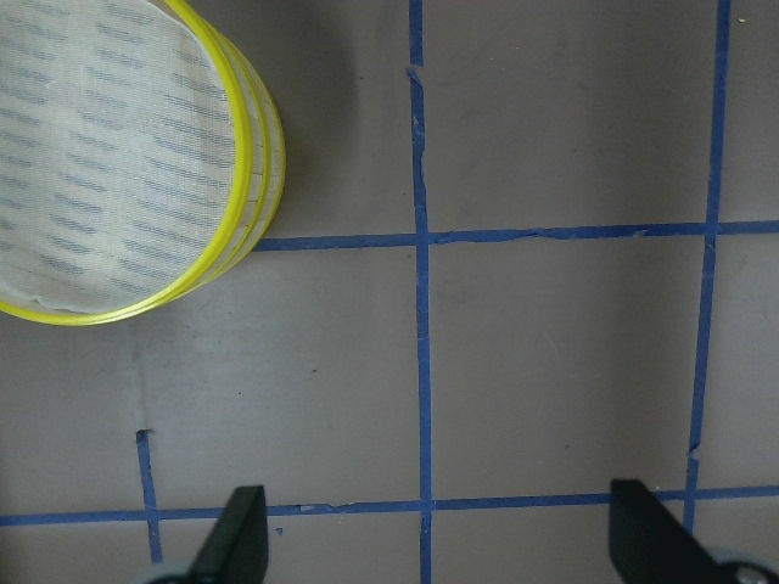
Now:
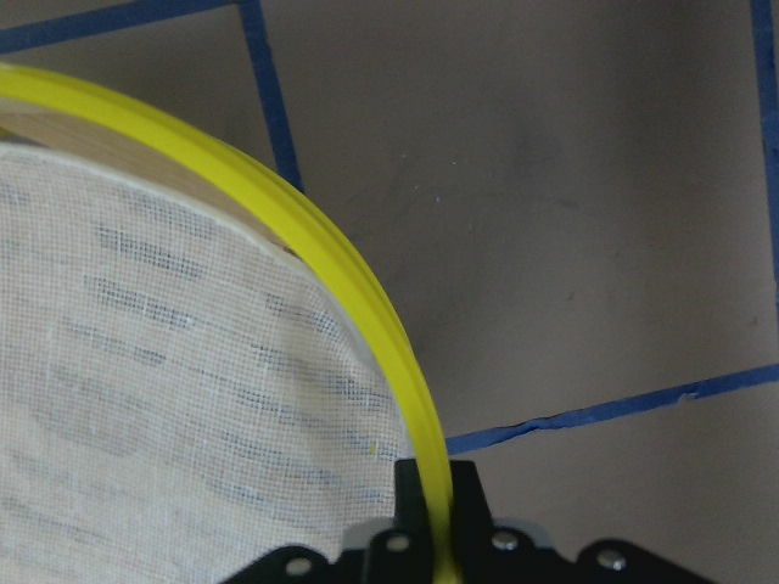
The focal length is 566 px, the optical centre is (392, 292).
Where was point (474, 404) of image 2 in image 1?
[500, 210]
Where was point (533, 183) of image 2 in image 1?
[563, 69]
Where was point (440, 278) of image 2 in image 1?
[494, 120]
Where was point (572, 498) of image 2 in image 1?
[553, 289]
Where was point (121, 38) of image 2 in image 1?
out of view
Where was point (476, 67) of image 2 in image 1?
out of view
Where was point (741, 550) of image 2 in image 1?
[662, 354]
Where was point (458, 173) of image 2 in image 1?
[517, 54]
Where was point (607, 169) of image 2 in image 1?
[611, 69]
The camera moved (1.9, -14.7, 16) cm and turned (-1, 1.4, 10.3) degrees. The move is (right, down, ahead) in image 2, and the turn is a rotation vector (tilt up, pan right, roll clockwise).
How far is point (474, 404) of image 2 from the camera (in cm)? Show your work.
Same point in image 1: (500, 210)
Lens distortion: small
With the camera's turn undone = (500, 210) rotated by (1, -1.4, -10.3) degrees = (469, 184)
Disparity in y = 184 - 404 = -220 px
Pixels from centre = 184 - 292 = -108 px
Depth = (focal length × move down - pixels from centre × move ahead) / disparity = (566 × (-14.7) - (-108) × 16) / (-220) = (-8320.2 - (-1728)) / (-220) = -6592.2 / (-220) = 30.0 cm
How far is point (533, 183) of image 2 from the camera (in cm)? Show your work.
Same point in image 1: (563, 69)
Lens distortion: small
With the camera's turn undone = (563, 69) rotated by (1, -1.4, -10.3) degrees = (506, 33)
Disparity in y = 33 - 183 = -150 px
Pixels from centre = 33 - 292 = -259 px
Depth = (focal length × move down - pixels from centre × move ahead) / disparity = (566 × (-14.7) - (-259) × 16) / (-150) = (-8320.2 - (-4144)) / (-150) = -4176.2 / (-150) = 27.8 cm
